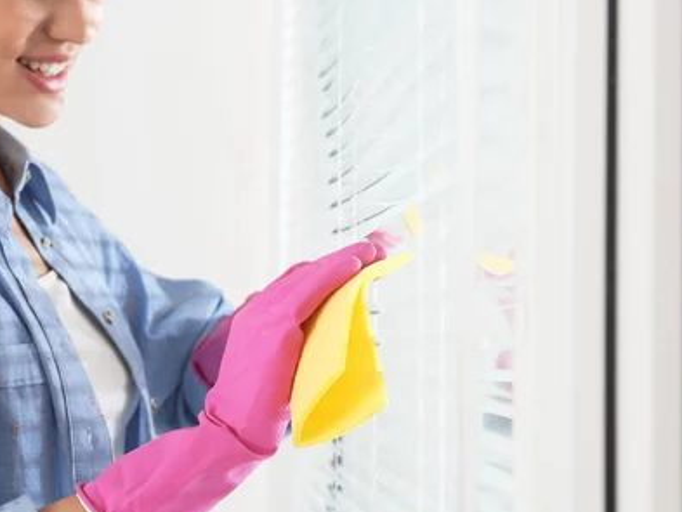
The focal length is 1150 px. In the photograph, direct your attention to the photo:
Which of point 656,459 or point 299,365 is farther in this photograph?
point 299,365

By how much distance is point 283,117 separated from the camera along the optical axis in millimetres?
1757

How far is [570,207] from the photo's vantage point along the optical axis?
0.55 metres

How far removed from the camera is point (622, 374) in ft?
1.78

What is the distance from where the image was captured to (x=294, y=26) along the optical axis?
1727 millimetres

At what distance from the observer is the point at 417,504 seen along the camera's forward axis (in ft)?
3.20

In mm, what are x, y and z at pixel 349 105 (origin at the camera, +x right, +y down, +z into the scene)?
(10, -171, 1298)

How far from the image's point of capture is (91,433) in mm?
1008

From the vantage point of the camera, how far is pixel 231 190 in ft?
6.18

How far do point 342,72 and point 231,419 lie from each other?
2.07 ft

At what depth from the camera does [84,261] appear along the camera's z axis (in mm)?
1150

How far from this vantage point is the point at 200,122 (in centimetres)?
187

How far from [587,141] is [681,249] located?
0.07 meters

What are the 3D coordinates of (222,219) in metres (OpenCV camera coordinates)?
(-0.19, -0.06, 1.88)

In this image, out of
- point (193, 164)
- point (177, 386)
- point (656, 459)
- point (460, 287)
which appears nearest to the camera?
point (656, 459)

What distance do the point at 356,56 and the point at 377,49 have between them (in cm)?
12

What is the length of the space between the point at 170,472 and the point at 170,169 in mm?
1103

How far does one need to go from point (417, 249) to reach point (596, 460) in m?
0.40

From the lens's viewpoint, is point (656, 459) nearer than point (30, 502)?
Yes

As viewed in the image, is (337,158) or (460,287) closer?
(460,287)

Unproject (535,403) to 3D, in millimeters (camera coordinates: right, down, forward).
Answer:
(101, 77, 597)

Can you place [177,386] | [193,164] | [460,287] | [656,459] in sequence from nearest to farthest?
[656,459]
[460,287]
[177,386]
[193,164]

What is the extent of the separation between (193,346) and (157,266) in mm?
691
